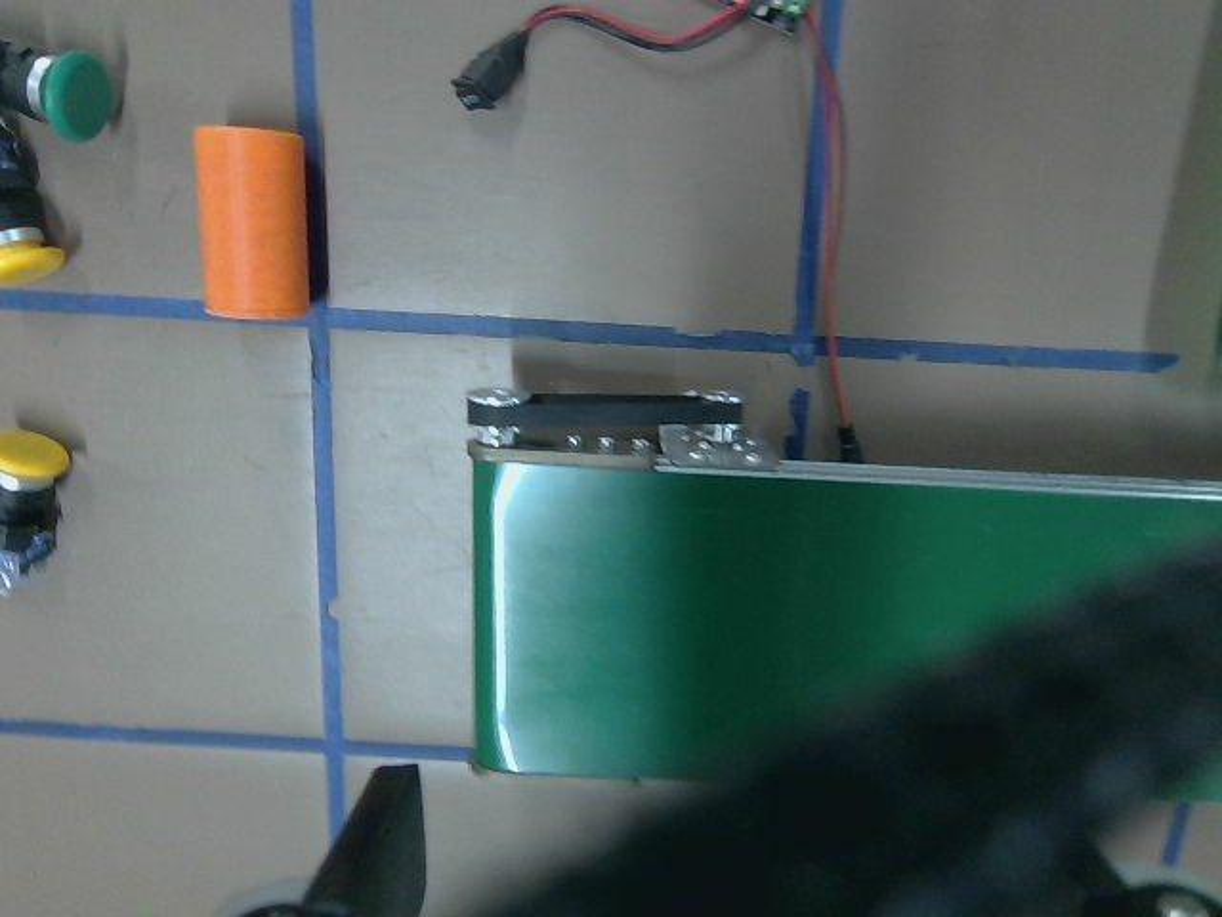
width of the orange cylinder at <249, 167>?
0.045 m
